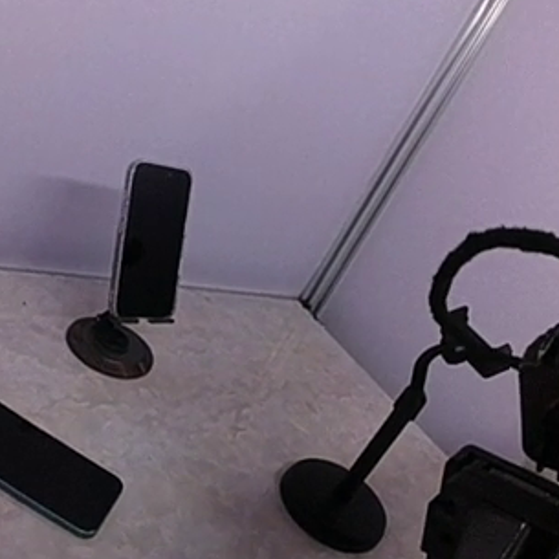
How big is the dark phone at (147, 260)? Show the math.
Actual size ≈ 14.5 cm
Edges: (140, 318), (160, 166)
Size in pixels = √((160 − 140)² + (318 − 166)²) = 153 px
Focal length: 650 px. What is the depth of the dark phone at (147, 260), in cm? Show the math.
Depth = focal length × actual size / size in pixels = 650 × 14.5 / 153 = 61.6 cm
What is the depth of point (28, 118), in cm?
60.0
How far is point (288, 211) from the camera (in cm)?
92.0
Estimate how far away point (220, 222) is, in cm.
85.9
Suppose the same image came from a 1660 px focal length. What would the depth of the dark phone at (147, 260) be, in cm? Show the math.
Depth = focal length × actual size / size in pixels = 1660 × 14.5 / 153 = 157.3 cm
